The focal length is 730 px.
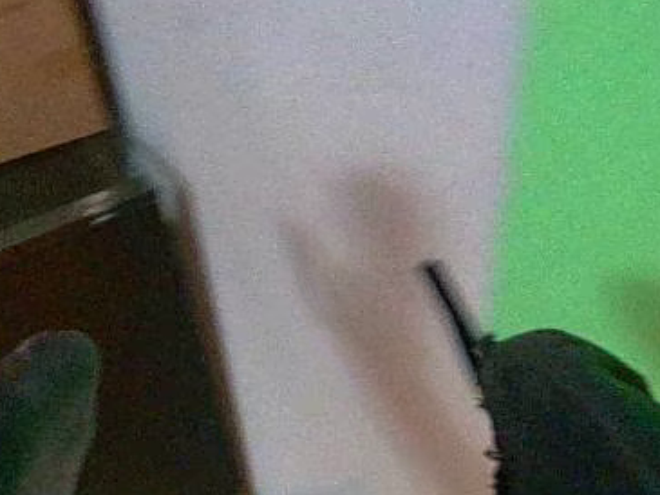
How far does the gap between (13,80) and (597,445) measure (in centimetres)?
57.0

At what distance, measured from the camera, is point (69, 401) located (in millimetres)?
82

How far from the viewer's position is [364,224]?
347 millimetres

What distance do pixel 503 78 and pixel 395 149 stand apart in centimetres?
7.4

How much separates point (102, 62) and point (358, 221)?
1.140ft

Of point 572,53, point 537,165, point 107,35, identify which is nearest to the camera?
point 572,53

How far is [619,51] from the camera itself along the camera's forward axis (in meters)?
0.19

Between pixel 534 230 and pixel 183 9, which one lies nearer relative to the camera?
pixel 534 230

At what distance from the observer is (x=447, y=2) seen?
0.784 feet

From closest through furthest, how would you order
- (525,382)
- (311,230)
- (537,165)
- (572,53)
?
(525,382), (572,53), (537,165), (311,230)

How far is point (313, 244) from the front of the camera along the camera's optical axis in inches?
16.30

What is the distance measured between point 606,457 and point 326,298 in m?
0.35

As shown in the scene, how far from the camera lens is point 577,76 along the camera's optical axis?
0.20 metres

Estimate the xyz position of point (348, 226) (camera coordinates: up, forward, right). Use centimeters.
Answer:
(1.0, 36.4, 0.8)

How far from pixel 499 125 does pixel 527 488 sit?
0.543ft

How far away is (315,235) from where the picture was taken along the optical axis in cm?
40.7

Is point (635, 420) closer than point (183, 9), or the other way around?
point (635, 420)

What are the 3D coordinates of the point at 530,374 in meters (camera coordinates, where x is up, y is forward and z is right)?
(-0.016, 0.092, 0.024)

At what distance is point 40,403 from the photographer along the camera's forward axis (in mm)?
75

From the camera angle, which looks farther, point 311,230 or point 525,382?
point 311,230

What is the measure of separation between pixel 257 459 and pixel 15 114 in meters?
0.41

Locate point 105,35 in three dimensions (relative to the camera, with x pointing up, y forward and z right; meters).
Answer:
(0.169, 0.571, -0.178)

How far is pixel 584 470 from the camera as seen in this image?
0.08 meters
